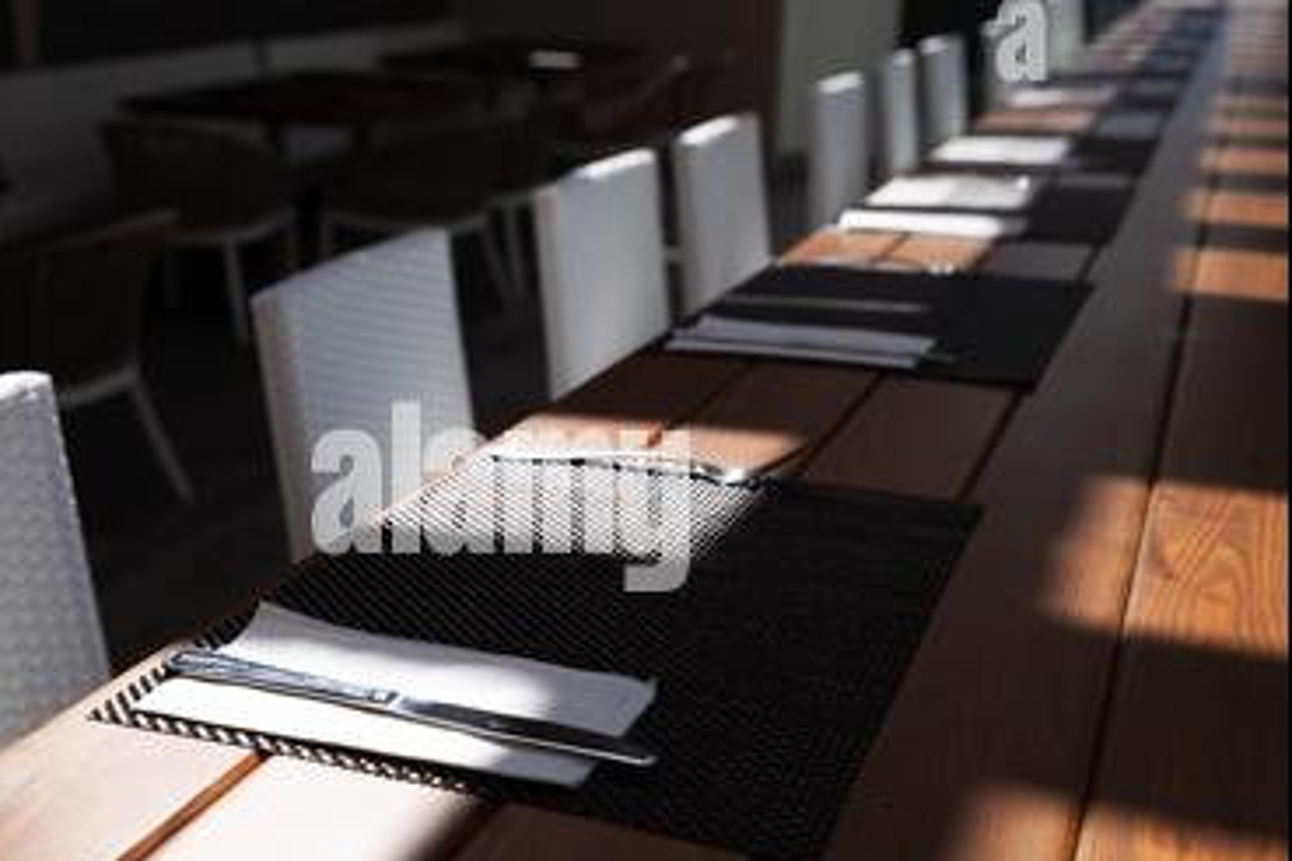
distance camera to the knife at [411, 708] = 1.004 m
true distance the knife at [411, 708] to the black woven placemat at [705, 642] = 0.143 m
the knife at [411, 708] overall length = 0.209 m
